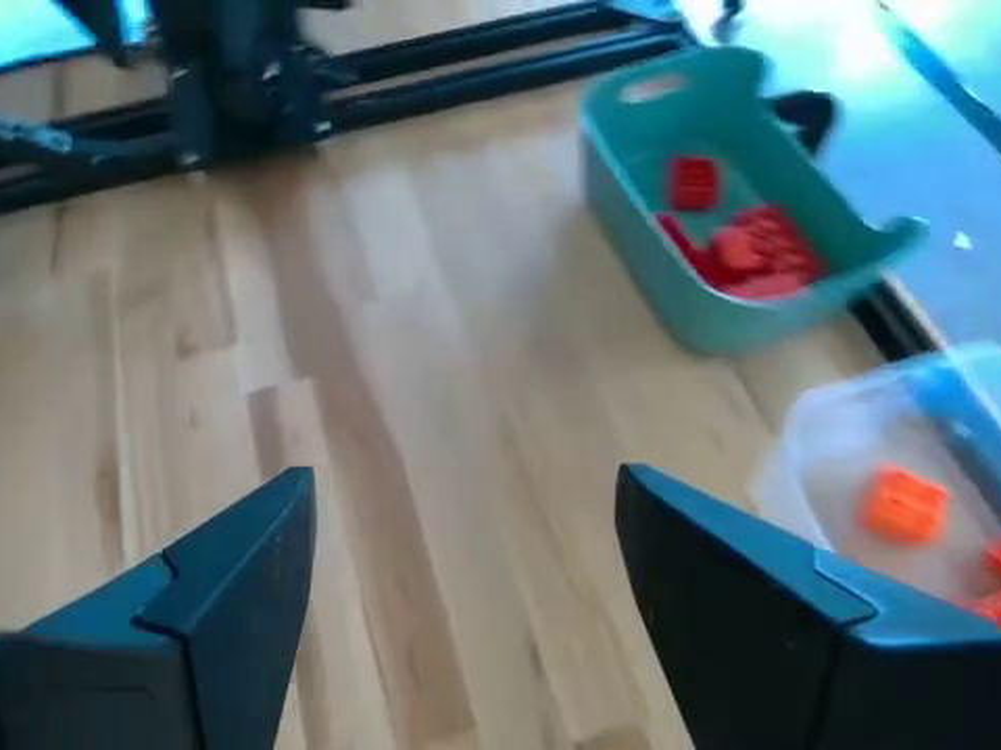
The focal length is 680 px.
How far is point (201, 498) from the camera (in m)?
0.421
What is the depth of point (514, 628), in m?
0.373
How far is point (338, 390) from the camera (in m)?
0.452
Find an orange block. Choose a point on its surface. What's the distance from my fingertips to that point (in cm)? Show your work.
Where the fingertips would meet: pixel (474, 493), depth ~ 10.9 cm
Orange block: pixel (904, 517), depth ~ 36.3 cm
Ahead = object depth - fingertip depth = 36.3 - 10.9 = 25.4 cm
Right of the fingertips ~ 25.7 cm
Down from the fingertips ~ 5.7 cm
Straight-line distance = sqrt(ahead**2 + right**2 + down**2) = sqrt(25.4**2 + 25.7**2 + 5.7**2) = 36.6 cm
